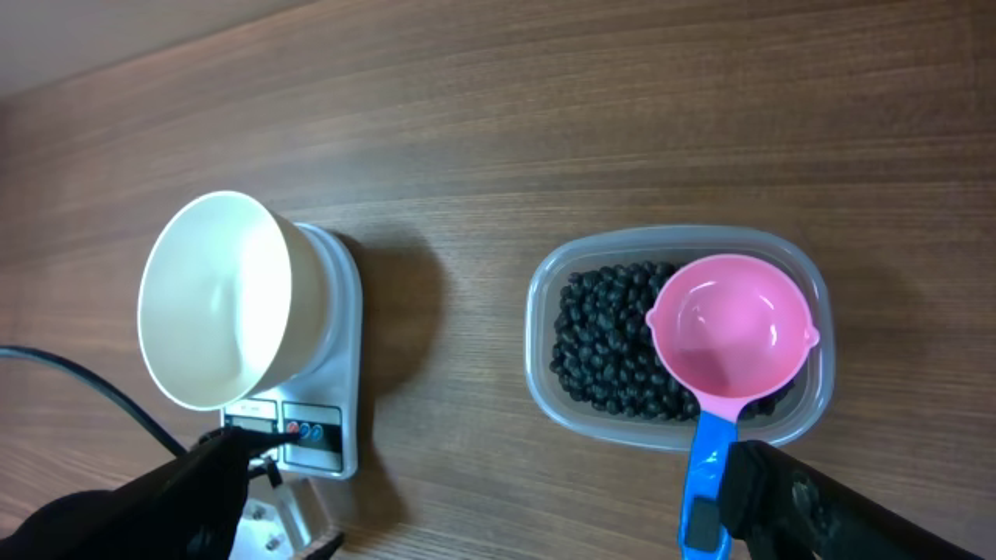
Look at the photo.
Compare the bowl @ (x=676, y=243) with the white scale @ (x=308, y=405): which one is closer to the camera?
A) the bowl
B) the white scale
A
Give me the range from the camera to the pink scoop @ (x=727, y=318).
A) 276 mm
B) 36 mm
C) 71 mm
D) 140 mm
A
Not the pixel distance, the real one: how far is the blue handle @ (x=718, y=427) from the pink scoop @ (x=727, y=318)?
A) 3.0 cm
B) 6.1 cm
B
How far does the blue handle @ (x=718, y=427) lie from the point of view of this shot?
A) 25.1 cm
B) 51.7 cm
A
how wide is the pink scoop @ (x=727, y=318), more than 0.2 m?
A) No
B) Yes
A
